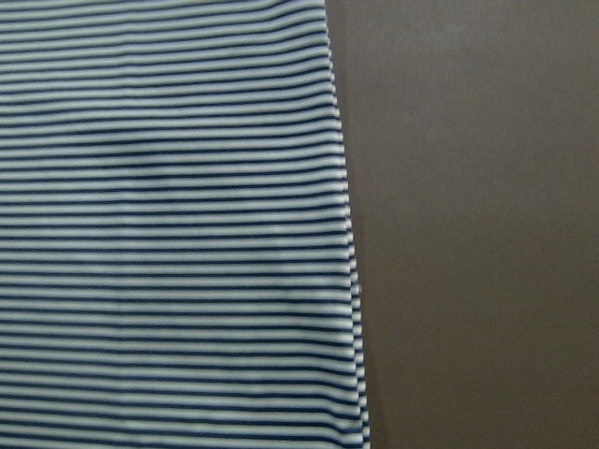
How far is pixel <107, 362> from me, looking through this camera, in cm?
Pixel <107, 362> sits about 22.8 cm away.
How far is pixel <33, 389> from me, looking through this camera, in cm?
Pixel <33, 389> sits about 23.0 cm away.
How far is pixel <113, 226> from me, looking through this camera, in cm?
Pixel <113, 226> sits about 24.0 cm away.
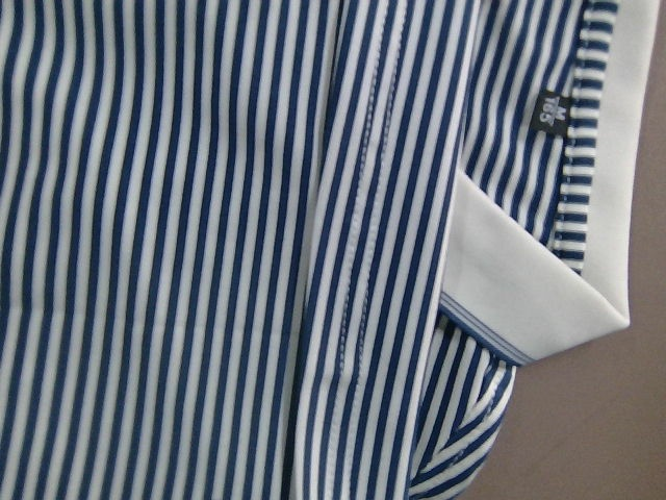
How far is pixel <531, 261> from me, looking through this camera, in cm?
Pixel <531, 261> sits about 16.4 cm away.
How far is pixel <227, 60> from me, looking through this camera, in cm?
Pixel <227, 60> sits about 14.7 cm away.
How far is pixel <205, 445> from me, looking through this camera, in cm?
Pixel <205, 445> sits about 15.2 cm away.
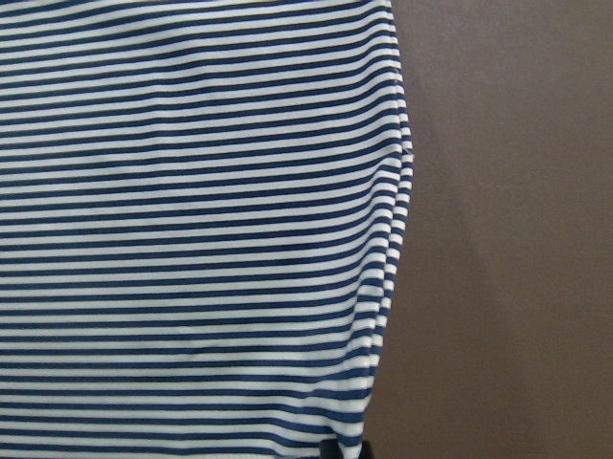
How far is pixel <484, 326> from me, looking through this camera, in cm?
Pixel <484, 326> sits about 19.1 cm away.
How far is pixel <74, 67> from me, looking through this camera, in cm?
Pixel <74, 67> sits about 22.5 cm away.
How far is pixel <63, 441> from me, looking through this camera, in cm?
Pixel <63, 441> sits about 18.9 cm away.
